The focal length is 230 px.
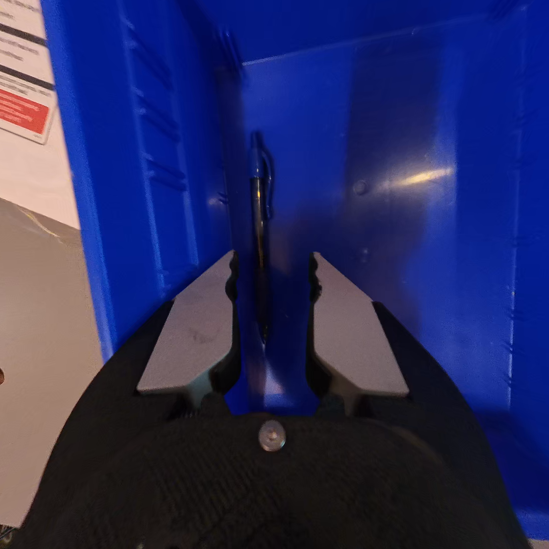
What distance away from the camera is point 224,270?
0.112 meters

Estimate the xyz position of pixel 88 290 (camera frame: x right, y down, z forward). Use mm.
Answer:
(-154, 13, 191)

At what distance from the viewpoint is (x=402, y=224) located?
0.504 ft

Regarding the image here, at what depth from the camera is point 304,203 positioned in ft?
0.525

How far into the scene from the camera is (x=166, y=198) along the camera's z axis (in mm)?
103

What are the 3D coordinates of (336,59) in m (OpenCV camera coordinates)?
(0.039, -0.136, 0.146)

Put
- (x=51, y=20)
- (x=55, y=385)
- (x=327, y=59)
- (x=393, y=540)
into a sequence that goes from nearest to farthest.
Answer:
1. (x=393, y=540)
2. (x=51, y=20)
3. (x=327, y=59)
4. (x=55, y=385)

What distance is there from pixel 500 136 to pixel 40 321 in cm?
36.7

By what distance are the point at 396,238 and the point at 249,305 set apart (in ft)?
0.372

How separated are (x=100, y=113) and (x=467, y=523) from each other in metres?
0.135

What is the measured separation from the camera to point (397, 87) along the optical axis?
0.143m

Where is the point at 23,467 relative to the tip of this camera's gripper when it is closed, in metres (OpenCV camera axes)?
(-0.244, 0.201, 0.071)

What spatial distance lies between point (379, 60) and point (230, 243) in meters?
0.148

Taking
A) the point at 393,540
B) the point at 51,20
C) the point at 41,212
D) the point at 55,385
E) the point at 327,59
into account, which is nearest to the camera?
the point at 393,540

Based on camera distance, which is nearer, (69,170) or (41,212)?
(69,170)

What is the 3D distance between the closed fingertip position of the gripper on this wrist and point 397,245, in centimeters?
8.3

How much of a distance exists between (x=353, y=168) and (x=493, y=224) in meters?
0.095

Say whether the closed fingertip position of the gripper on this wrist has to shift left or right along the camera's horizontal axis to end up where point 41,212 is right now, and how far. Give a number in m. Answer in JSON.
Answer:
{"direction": "left", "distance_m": 0.188}

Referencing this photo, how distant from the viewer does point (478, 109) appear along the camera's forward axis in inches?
5.47

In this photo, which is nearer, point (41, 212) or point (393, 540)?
point (393, 540)

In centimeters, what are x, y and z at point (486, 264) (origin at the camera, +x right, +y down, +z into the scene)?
(13.8, -0.6, 15.0)

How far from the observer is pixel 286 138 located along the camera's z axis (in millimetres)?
156

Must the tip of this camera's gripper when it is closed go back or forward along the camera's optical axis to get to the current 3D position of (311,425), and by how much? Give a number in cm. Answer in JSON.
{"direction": "back", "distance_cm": 10.1}

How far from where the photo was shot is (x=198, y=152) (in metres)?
0.130

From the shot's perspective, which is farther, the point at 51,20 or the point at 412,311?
the point at 412,311

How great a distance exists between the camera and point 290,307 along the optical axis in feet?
0.561

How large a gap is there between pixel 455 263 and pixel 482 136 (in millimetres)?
78
